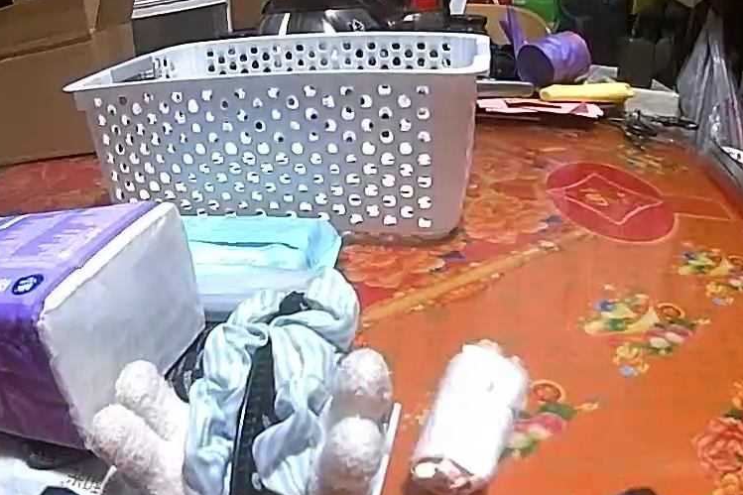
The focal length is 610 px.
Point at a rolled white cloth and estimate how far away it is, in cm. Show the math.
Position in the image: (470, 420)
Opposite edges: (431, 406), (509, 437)
Apparent span = √((509 − 431)² + (437 − 406)²) = 84 px
True span ≈ 3.4 cm
Distance = focal length × true span ÷ apparent span = 610 × 3.4 ÷ 84 = 24.7 cm
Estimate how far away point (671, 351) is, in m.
0.305
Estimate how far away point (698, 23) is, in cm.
82.7
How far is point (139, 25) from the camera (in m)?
0.703
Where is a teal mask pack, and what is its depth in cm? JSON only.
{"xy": [263, 251], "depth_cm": 34.7}
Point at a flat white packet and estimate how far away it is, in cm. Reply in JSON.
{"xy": [9, 466], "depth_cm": 23.0}
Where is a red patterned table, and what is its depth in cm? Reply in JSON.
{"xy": [654, 325], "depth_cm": 32.7}
